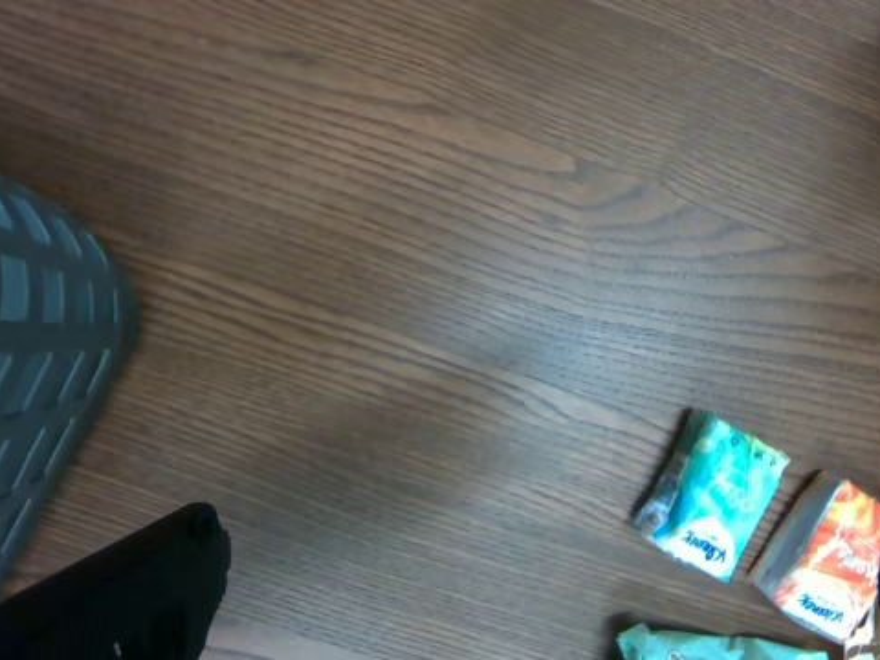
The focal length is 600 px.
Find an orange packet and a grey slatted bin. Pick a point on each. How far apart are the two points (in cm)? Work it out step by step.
Orange packet: at (814, 571), depth ≈ 30.7 cm
Grey slatted bin: at (37, 323), depth ≈ 19.5 cm
Gap across the image ≈ 33.6 cm
Depth gap = 30.7 − 19.5 = 11.2 cm
Straight-line distance = √(gap across the image² + depth gap²) = √(33.6² + 11.2²) = 35.4 cm
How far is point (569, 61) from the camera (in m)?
0.329
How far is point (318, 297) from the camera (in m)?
0.306
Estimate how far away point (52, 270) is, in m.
0.202
